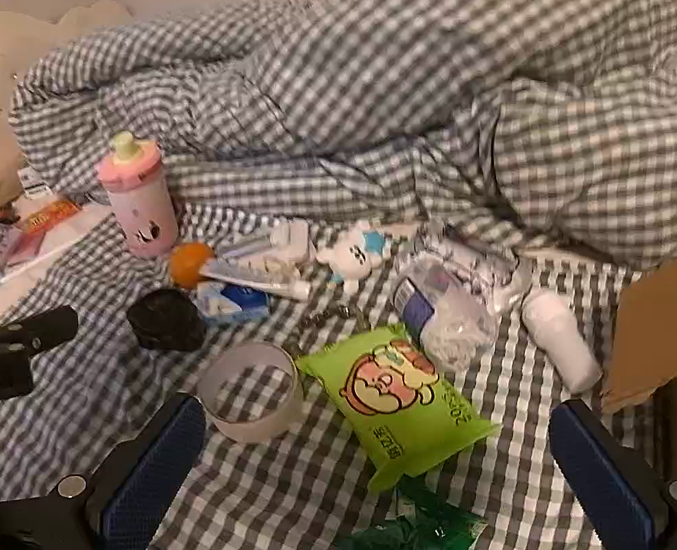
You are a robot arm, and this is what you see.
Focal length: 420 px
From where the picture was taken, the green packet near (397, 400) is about 0.294 m away.
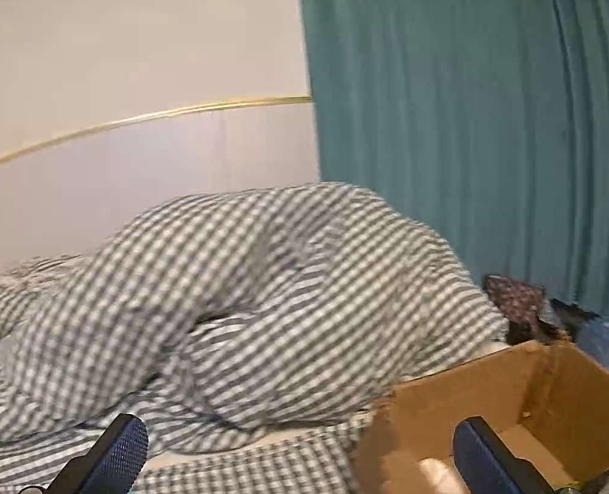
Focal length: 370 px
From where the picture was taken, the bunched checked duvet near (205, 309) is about 0.463 m away.
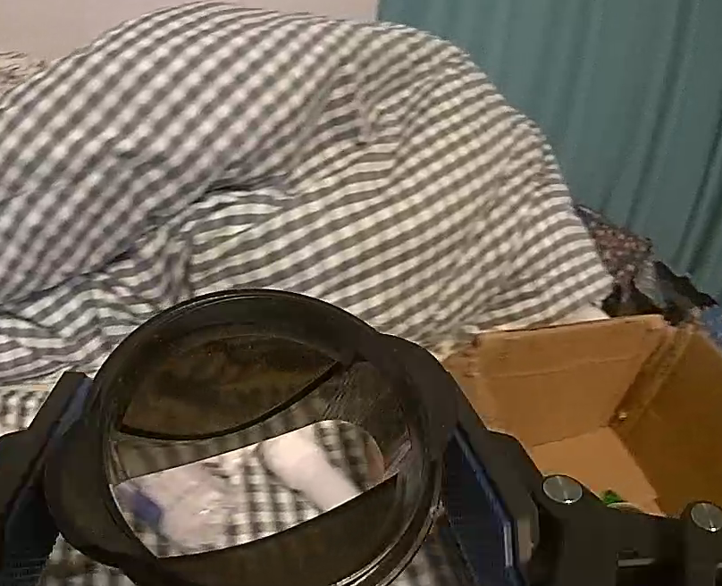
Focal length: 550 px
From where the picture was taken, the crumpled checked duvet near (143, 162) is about 0.411 m away.
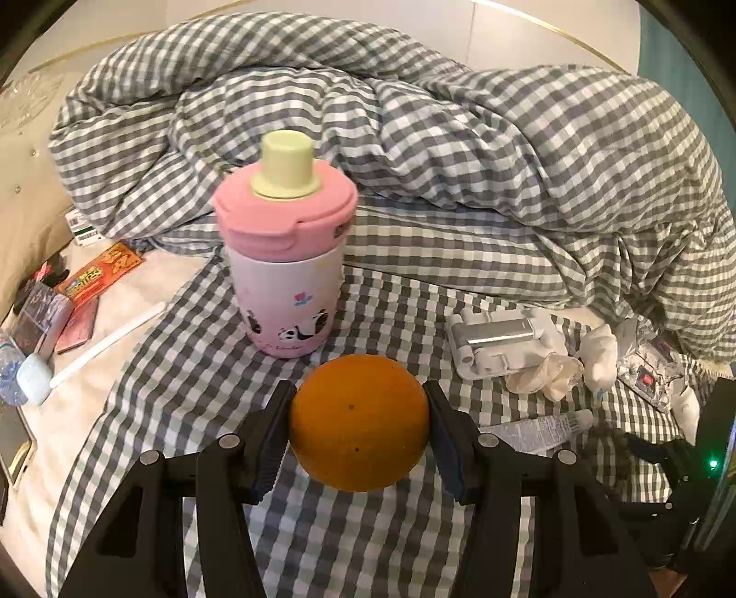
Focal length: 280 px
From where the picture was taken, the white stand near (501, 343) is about 0.207 m away.
